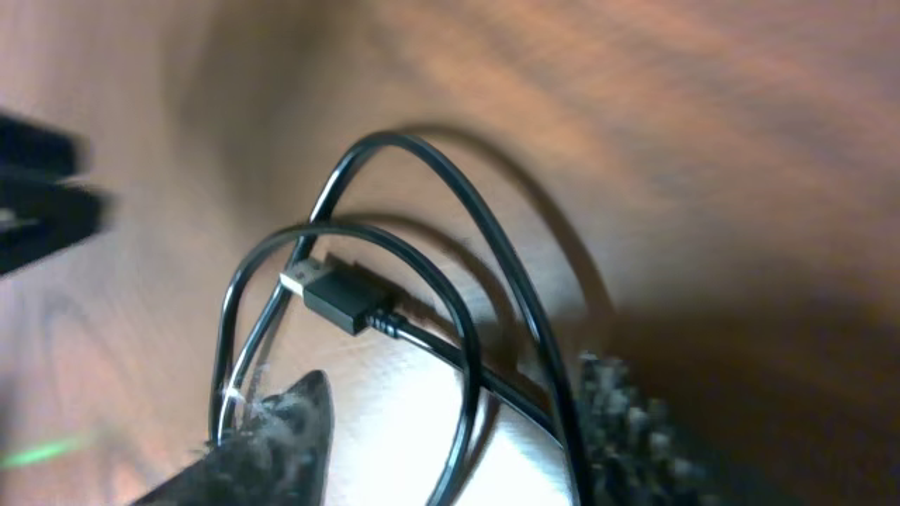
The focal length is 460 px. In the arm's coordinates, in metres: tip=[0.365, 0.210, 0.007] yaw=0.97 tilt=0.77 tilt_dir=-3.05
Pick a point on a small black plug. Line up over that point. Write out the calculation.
Small black plug: pixel (342, 298)
Going straight down, the gripper lands at: (476, 407)
Offset right in the picture ≈ -0.039 m
Offset up in the picture ≈ 0.025 m
Picture right, in the arm's axes = (cos(yaw), sin(yaw)) = (cos(0.97), sin(0.97)) = (0.565, 0.825)
Picture up, in the arm's axes = (-sin(yaw), cos(yaw)) = (-0.825, 0.565)
Move = offset right × picture right + offset up × picture up = -0.039 × (0.565, 0.825) + 0.025 × (-0.825, 0.565) = (-0.043, -0.018) m
New position = tip + move = (0.365, 0.210) + (-0.043, -0.018) = (0.322, 0.192) m
Length of the move = √((-0.043)² + (-0.018)²) = 0.047 m
Lined up already (within 0.02 m)? 0.047 ≥ 0.02, so no
